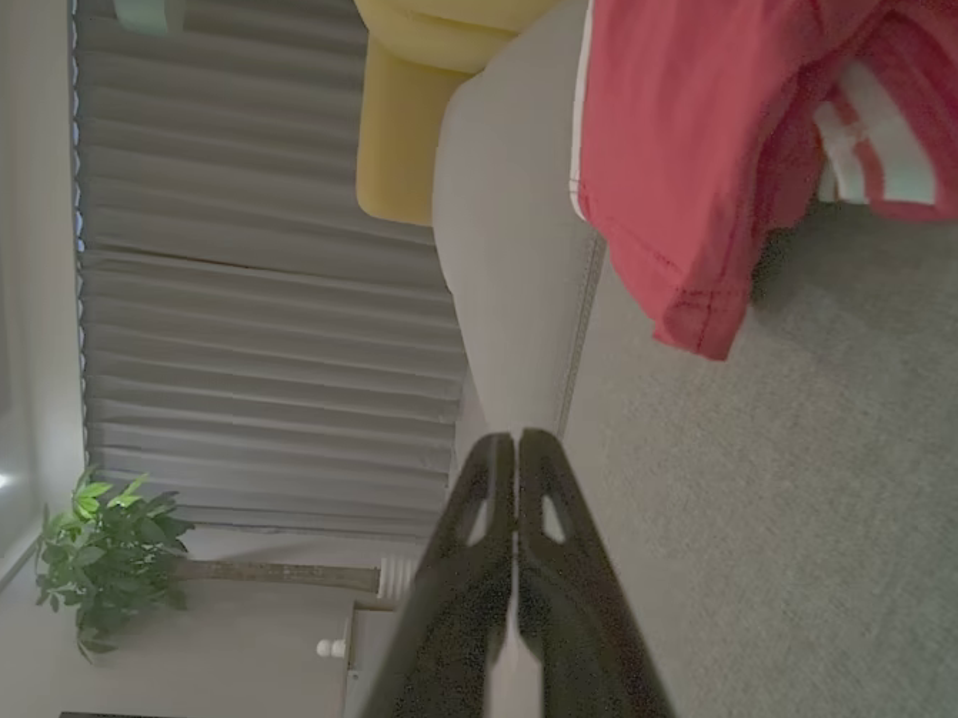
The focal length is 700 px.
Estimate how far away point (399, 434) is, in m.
4.07
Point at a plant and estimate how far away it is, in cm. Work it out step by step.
Position in the image: (110, 550)
Opposite edges: (108, 652), (113, 492)
Apparent size = sqrt((113 - 108)^2 + (652 - 492)^2) = 160 px
True size: about 73.7 cm
Distance from the camera = focal length * true size / apparent size = 700 * 73.7 / 160 = 322.4 cm
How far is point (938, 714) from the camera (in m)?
0.14
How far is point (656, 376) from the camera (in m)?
0.29
